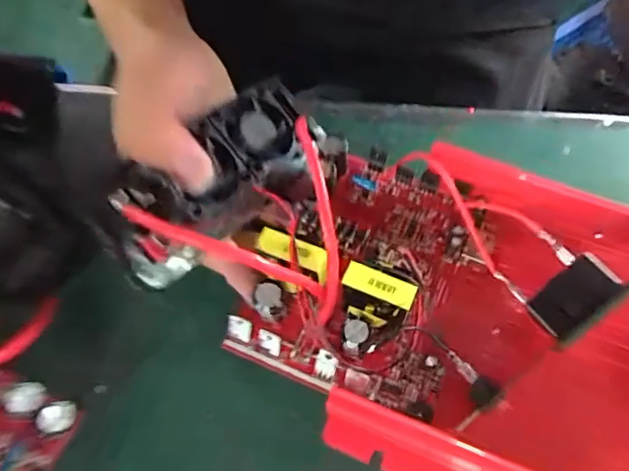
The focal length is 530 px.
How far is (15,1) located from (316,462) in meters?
1.75

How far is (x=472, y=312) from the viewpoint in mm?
269

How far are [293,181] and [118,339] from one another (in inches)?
5.08

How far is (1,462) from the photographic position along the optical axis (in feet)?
0.83

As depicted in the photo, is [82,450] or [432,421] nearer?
[432,421]

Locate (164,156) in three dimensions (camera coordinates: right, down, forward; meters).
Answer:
(-0.066, -0.035, 0.241)

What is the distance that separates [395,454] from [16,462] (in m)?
0.18

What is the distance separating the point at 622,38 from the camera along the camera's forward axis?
91.7 centimetres

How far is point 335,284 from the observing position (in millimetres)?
252

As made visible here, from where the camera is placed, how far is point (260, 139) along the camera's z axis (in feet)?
0.92

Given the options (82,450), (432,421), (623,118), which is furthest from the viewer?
(623,118)

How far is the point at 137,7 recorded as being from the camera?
287 mm

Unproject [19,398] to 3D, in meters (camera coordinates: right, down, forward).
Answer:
(-0.135, 0.075, 0.249)

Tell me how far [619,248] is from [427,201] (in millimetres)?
102

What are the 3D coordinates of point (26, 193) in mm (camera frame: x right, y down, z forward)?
(-119, -17, 227)

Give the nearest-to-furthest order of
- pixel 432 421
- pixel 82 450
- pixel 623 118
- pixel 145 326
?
pixel 432 421, pixel 82 450, pixel 145 326, pixel 623 118

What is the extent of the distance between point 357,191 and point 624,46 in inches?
33.95

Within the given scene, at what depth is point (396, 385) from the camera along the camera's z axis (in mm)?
257

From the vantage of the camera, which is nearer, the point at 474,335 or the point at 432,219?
the point at 474,335

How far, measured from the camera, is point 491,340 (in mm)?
258

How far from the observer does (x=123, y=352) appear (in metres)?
0.29

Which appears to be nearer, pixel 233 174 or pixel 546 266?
pixel 233 174
